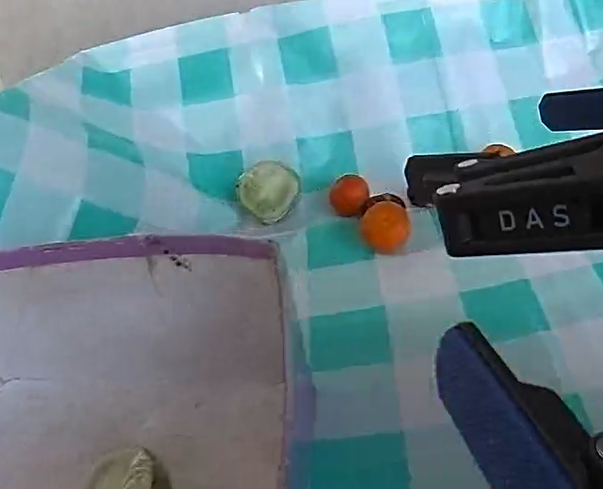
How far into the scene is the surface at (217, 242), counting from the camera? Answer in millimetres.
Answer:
The depth is 318 millimetres.
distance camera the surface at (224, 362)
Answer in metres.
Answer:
Looks like 0.366 metres.
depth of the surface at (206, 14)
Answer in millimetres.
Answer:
Around 940 millimetres.
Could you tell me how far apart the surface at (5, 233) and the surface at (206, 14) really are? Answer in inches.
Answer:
I'd say 27.1 inches.
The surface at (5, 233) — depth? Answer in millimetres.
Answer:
390 millimetres.
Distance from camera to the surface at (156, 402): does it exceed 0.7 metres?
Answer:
no
